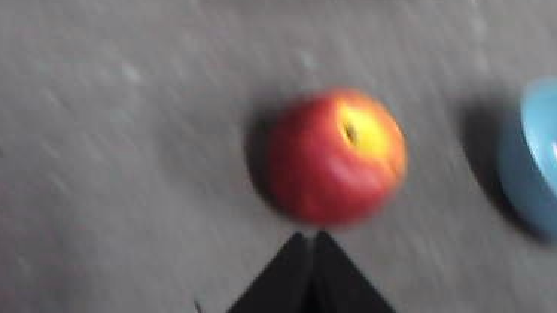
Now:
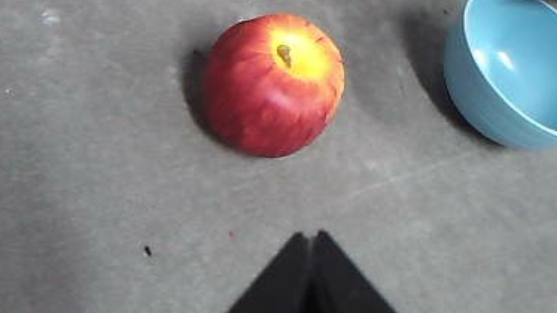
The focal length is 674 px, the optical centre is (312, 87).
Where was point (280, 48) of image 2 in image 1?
[346, 125]
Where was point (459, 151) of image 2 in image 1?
[507, 240]
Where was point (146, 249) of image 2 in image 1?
[197, 306]
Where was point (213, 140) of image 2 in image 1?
[270, 206]
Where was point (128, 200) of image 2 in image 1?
[186, 256]
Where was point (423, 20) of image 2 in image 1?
[479, 111]
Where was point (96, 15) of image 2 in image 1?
[172, 77]
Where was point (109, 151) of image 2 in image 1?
[172, 206]
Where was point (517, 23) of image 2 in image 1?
out of view
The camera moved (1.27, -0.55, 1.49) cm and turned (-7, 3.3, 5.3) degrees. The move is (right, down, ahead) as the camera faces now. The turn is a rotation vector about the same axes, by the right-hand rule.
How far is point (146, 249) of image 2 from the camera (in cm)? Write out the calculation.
In image 1: (197, 306)
Lens distortion: small
With the camera's turn undone = (197, 306) rotated by (7, -3.3, -5.3) degrees = (178, 231)
Disparity in x = 178 - 146 = 32 px
Pixels from centre = 178 - 312 = -134 px
Depth = (focal length * move right - pixels from centre * move ahead) / disparity = (674 * 1.27 - (-134) * 1.49) / 32 = (855.98 - (-199.66)) / 32 = 1055.64 / 32 = 33.0 cm
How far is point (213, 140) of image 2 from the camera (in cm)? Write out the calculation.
In image 1: (270, 206)
Lens distortion: small
With the camera's turn undone = (270, 206) rotated by (7, -3.3, -5.3) degrees = (239, 128)
Disparity in x = 239 - 213 = 26 px
Pixels from centre = 239 - 312 = -73 px
Depth = (focal length * move right - pixels from centre * move ahead) / disparity = (674 * 1.27 - (-73) * 1.49) / 26 = (855.98 - (-108.77)) / 26 = 964.75 / 26 = 37.1 cm
